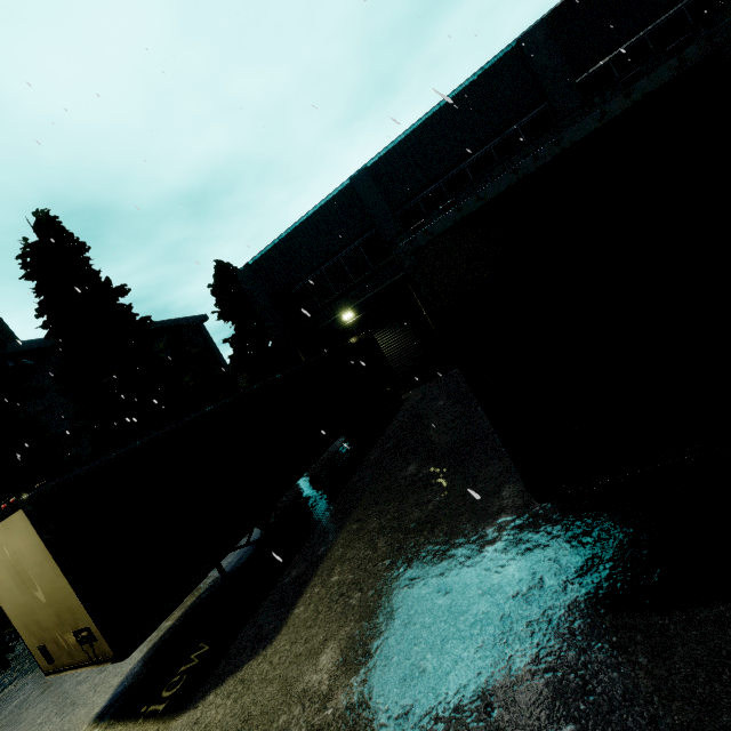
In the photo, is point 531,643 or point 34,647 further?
point 34,647

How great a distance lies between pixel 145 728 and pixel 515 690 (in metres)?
5.26

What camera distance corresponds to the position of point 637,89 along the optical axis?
2293 mm

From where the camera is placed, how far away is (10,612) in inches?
216

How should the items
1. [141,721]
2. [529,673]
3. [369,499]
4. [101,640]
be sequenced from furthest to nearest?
1. [369,499]
2. [141,721]
3. [101,640]
4. [529,673]

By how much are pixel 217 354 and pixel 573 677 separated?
44.2 meters

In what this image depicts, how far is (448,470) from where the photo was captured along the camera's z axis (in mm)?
7465

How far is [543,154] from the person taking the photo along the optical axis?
2.54 meters

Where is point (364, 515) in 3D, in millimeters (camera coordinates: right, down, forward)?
(-12, 3113, 7574)

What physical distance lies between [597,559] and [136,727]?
258 inches

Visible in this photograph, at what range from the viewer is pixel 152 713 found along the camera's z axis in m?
5.24

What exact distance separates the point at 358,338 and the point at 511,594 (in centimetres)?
1225

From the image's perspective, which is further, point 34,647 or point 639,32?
point 639,32

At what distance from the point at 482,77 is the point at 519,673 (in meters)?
18.3

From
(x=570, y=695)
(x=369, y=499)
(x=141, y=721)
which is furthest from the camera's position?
(x=369, y=499)

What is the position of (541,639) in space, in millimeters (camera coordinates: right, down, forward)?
(1559, 2416, 3229)

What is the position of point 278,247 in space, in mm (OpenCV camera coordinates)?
(-4576, -6191, 19141)

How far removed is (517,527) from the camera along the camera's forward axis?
475cm

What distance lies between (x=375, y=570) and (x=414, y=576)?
0.84 metres

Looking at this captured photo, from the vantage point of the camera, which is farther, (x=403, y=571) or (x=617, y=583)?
(x=403, y=571)

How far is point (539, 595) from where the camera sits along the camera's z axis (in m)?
3.64

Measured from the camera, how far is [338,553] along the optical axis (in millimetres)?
6680

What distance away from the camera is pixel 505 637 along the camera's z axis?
342 centimetres
